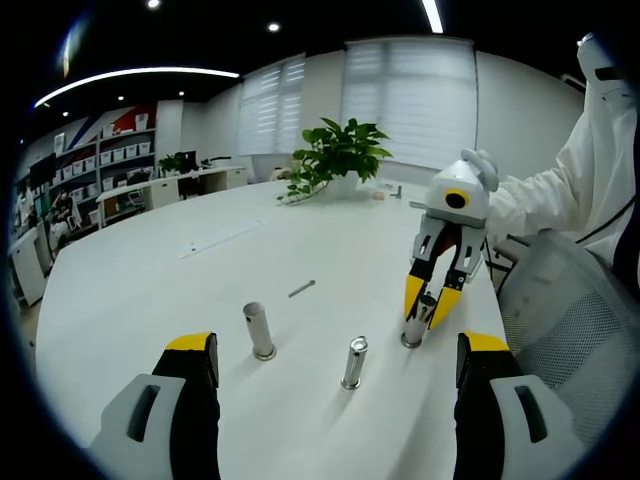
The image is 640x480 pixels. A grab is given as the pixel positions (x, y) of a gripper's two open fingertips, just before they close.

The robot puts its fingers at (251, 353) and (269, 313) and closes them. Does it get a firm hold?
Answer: Yes

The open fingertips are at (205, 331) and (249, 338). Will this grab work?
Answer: No

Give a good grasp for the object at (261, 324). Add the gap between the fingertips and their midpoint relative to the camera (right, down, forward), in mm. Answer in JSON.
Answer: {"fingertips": [[238, 335], [279, 327]], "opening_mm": 42, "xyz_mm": [-72, 85, 184]}

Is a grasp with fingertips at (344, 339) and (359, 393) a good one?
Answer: Yes

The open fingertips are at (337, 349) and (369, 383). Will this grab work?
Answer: Yes

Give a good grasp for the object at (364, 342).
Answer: [[334, 360], [374, 368]]

